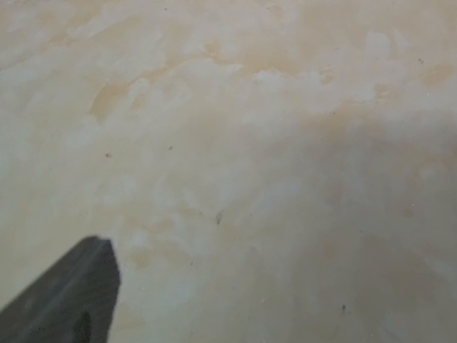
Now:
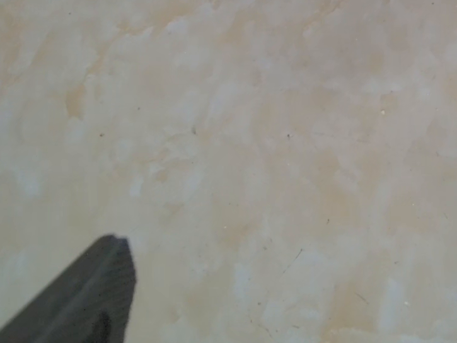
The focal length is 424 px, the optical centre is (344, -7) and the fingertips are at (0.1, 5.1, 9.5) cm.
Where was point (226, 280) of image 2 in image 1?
out of view
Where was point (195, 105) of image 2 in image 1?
[239, 185]
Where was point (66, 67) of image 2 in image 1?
[124, 58]
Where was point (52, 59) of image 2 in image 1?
[117, 43]
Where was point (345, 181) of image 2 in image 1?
out of view
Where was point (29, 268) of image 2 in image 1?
out of view
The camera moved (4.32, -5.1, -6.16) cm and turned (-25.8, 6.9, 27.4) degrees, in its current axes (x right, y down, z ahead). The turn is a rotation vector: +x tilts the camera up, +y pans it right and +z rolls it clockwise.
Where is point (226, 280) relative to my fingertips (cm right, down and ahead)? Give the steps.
Match in image 1: out of view, so can't triangulate
Depth ≈ 23.2 cm
Right of the camera ≈ -6.5 cm
Down from the camera ≈ 14.6 cm
From the fingertips = (right, down, depth) - fingertips = (-6.5, 14.6, 23.2) - (0.1, 5.1, 9.5) = (-6.6, 9.5, 13.7) cm
Between the fingers? no
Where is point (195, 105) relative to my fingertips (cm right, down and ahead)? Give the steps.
Match in image 1: (239, 185)
Lens distortion: small
Without the rotation = (239, 185) rotated by (25.8, -6.9, -27.4) degrees = (249, 26)
Parallax in y = 26 - 105 = -79 px
Pixels from centre = 26 - (-7) = 33 px
Depth = (focal length * move down - pixels from centre * move ahead) / parallax = (424 * (-5.1) - 33 * (-6.16)) / (-79) = (-2162.4 - (-203.28)) / (-79) = -1959.12 / (-79) = 24.8 cm
Right of the camera ≈ -8.7 cm
Down from the camera ≈ 6.1 cm
From the fingertips = (right, down, depth) - fingertips = (-8.7, 6.1, 24.8) - (0.1, 5.1, 9.5) = (-8.8, 1.0, 15.3) cm
Between the fingers? no
